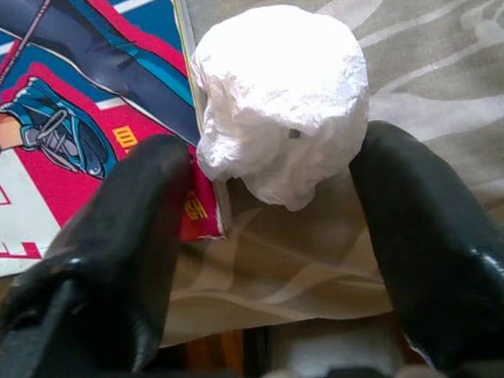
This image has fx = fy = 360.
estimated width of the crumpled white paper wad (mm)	40
